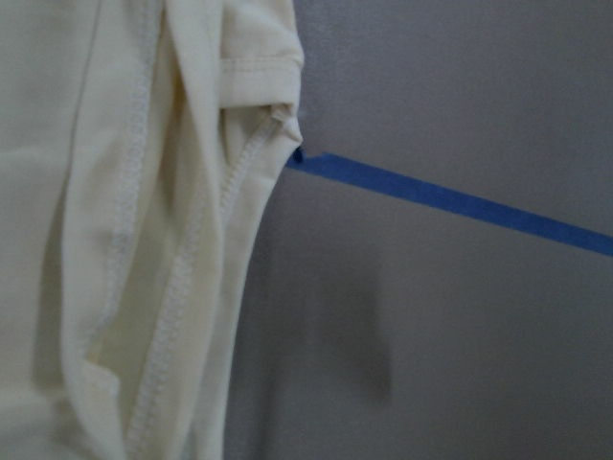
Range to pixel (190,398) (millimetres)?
139 mm
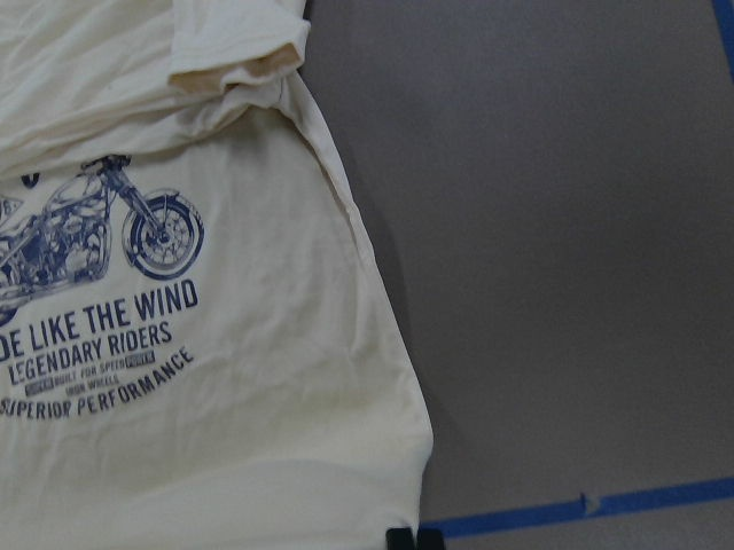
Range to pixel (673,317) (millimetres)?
275 mm
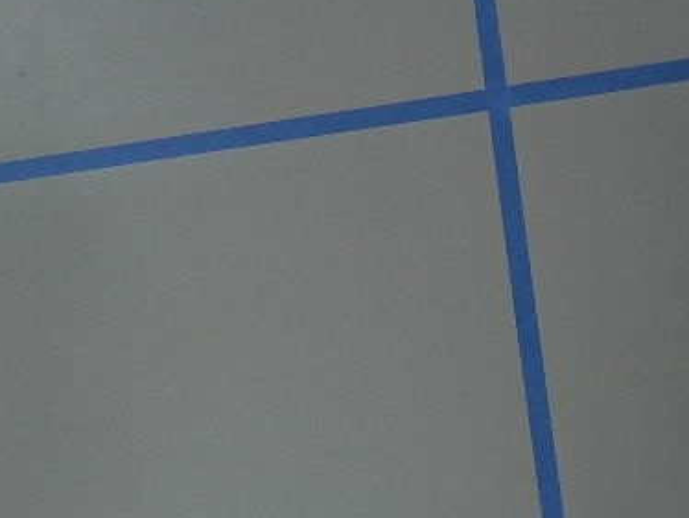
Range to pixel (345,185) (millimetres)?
403 mm
